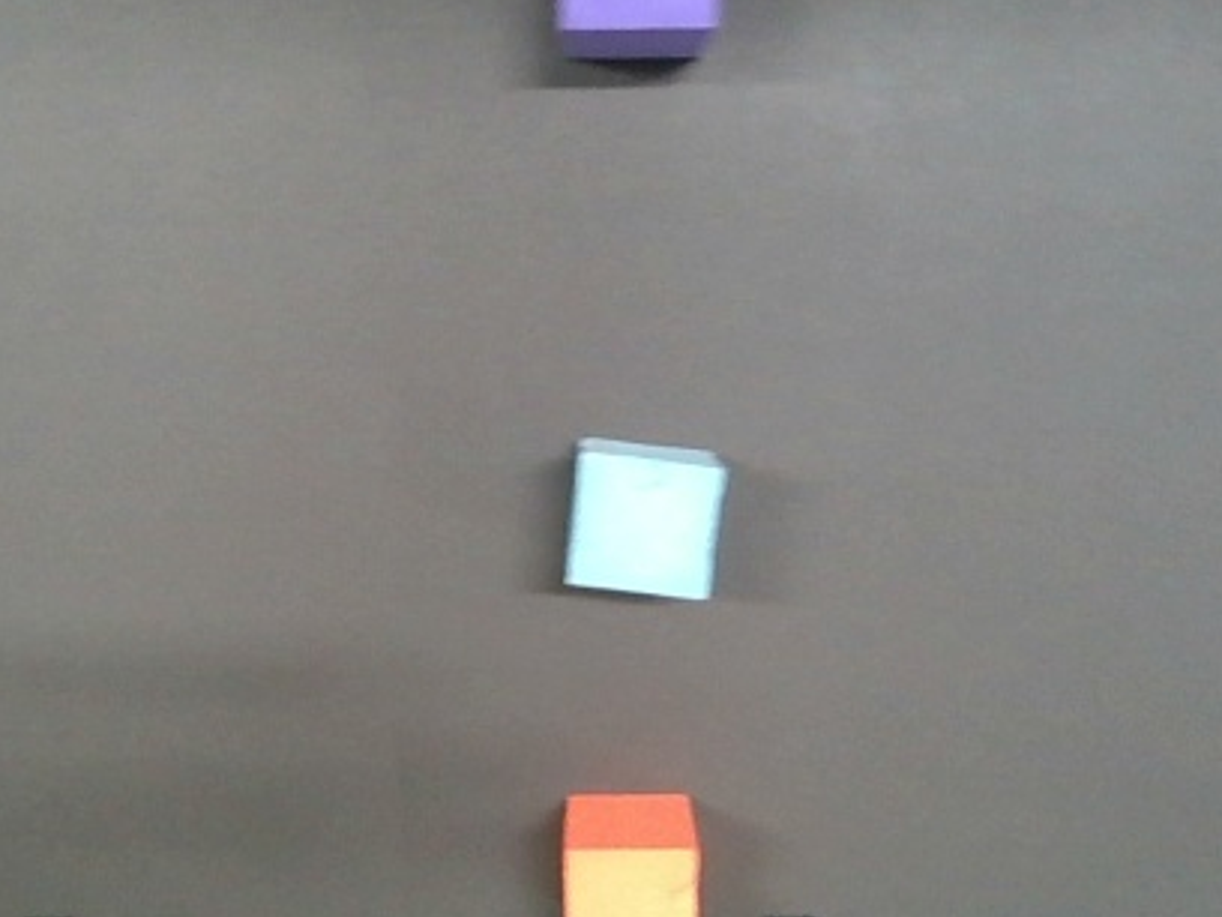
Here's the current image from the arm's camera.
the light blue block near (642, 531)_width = 64 millimeters
